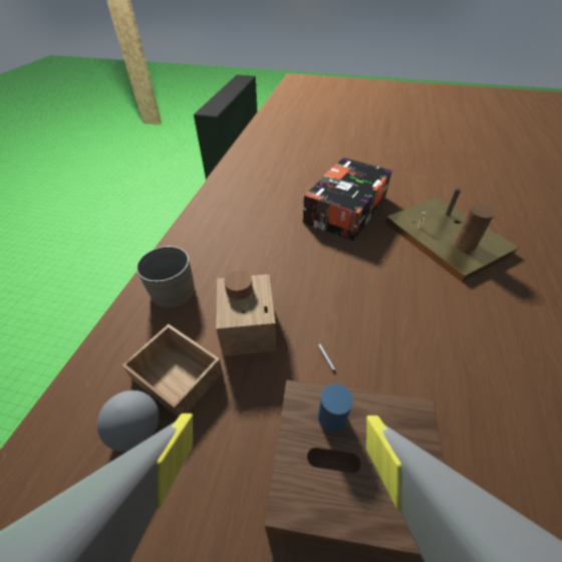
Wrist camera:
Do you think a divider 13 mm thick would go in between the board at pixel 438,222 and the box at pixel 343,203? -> yes
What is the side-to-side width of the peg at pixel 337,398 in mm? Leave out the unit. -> 26
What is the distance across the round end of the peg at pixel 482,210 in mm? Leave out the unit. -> 34
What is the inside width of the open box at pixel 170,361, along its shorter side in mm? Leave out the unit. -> 63
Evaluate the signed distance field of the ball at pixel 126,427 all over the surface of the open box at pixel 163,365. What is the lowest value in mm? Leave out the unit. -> 6
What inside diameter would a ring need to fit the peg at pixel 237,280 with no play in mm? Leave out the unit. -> 34
